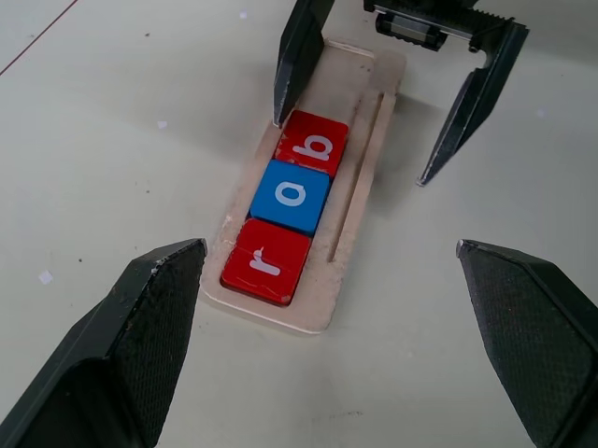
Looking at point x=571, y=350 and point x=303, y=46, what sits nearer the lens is point x=571, y=350.
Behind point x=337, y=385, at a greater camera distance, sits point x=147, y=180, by 3.6 centimeters.
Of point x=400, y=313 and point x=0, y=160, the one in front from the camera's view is point x=400, y=313.
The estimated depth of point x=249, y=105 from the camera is 20.2 centimeters.
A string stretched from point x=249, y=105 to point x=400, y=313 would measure 13.3 centimeters.
